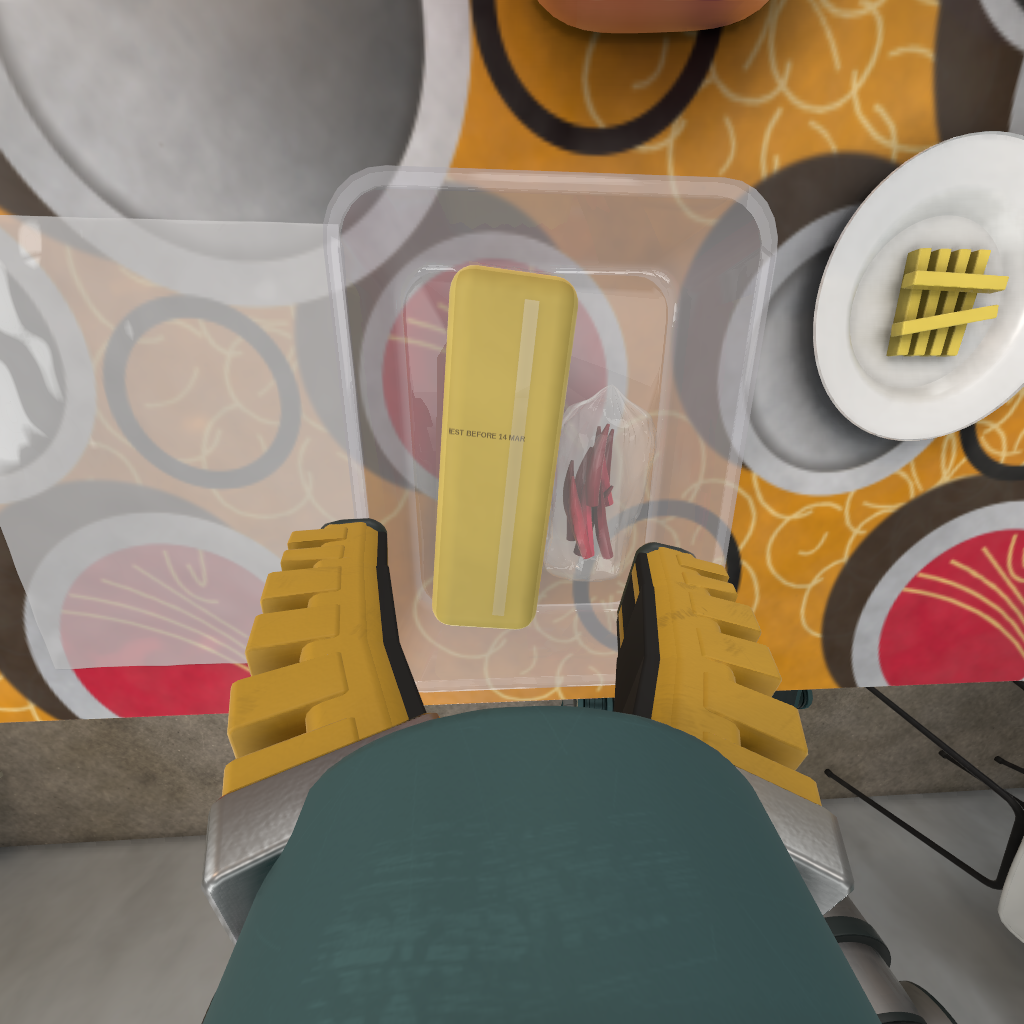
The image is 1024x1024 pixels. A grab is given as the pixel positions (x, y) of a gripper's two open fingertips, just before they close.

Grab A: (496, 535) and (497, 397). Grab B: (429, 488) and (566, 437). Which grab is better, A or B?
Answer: B

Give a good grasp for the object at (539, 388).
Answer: [[425, 455], [566, 469]]

